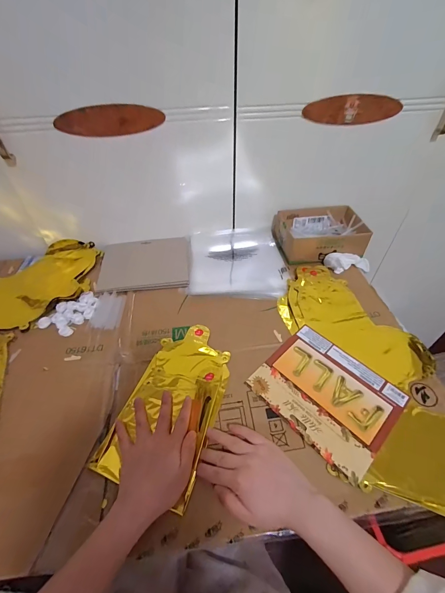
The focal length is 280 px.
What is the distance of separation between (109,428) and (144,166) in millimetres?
504

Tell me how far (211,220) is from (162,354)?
1.174ft

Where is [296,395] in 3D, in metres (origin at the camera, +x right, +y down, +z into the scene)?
(0.113, 0.152, 0.425)

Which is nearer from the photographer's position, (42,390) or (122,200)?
(42,390)

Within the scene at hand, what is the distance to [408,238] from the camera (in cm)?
124.0

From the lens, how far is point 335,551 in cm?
29.1

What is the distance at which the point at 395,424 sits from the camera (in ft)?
1.293

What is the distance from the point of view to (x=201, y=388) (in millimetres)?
426

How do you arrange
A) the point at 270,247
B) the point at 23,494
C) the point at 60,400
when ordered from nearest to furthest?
the point at 23,494 < the point at 60,400 < the point at 270,247

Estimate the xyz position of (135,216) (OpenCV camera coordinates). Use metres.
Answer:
(-0.212, -0.194, 0.672)

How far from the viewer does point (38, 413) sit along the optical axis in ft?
1.368

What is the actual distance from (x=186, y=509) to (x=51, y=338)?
0.363 metres

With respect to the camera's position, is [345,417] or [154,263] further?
[154,263]

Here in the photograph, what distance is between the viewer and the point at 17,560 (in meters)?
0.313

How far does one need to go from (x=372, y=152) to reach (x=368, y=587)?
765mm

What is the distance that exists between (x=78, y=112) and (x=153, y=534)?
65.3 cm

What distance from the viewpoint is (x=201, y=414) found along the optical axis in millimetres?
403

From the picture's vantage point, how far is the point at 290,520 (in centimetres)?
31.4

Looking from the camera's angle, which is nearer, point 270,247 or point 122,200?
point 122,200

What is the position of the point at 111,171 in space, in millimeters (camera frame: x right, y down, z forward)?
(-238, -267, 590)

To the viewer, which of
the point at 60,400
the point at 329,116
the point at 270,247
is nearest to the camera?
the point at 60,400

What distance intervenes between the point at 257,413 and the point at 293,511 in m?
0.123

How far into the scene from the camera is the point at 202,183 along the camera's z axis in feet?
2.035
